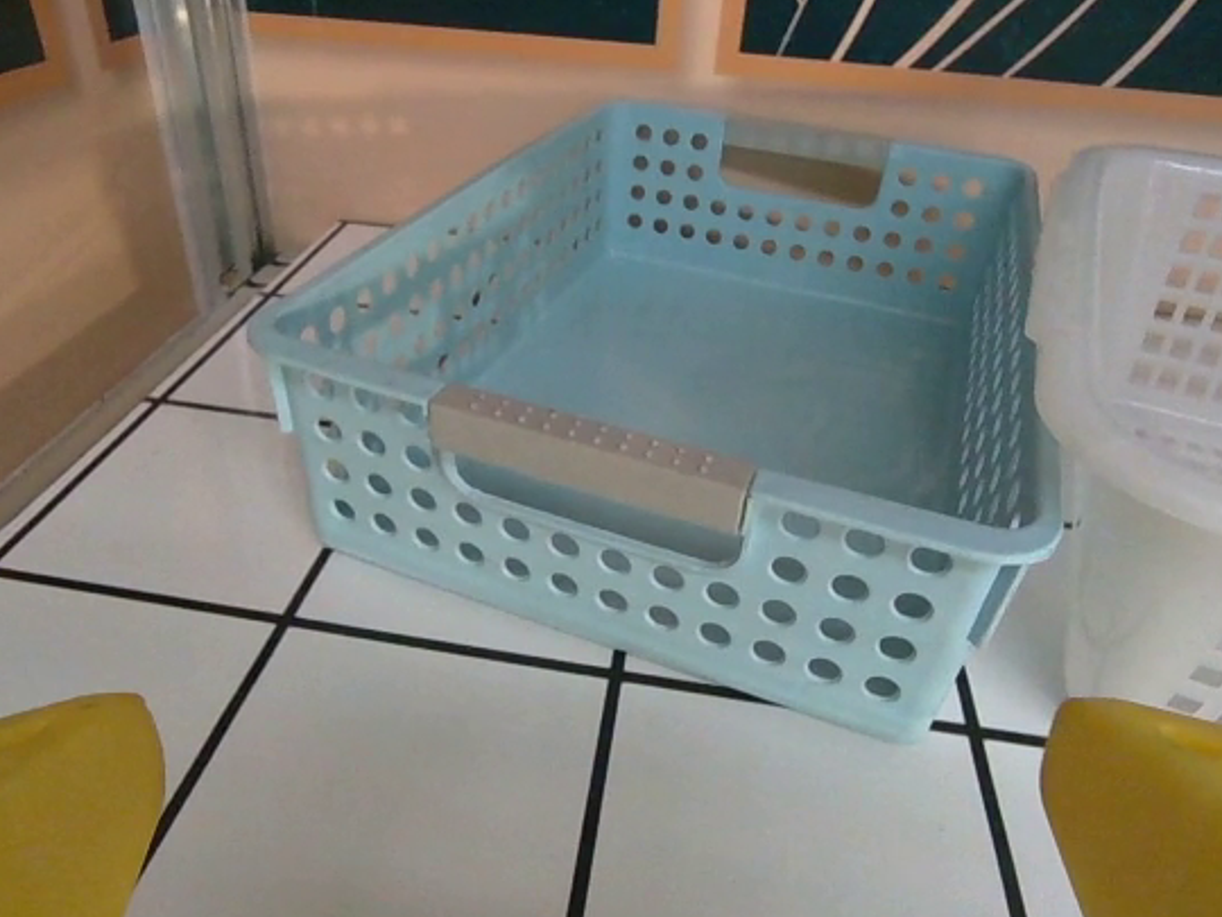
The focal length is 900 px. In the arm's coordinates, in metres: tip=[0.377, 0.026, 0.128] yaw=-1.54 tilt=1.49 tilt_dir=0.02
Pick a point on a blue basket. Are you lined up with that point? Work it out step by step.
Blue basket: pixel (772, 573)
Where the gripper would land, going straight down: below the image
Error right in the image: about 0.046 m
Error up in the image: about 0.099 m
Image right, in the arm's axes = (cos(yaw), sin(yaw)) = (cos(-1.54), sin(-1.54)) = (0.031, -1.000)
Image up, in the arm's axes = (-sin(yaw), cos(yaw)) = (1.000, 0.031)
Move = error right * image right + error up * image up = 0.046 * (0.031, -1.000) + 0.099 * (1.000, 0.031) = (0.100, -0.043) m
Goal = tip + move = (0.377, 0.026) + (0.100, -0.043) = (0.477, -0.017) m
Length of the move = sqrt(0.100^2 + (-0.043)^2) = 0.109 m
Lined up (within 0.02 m)? 0.109 >= 0.02, so no
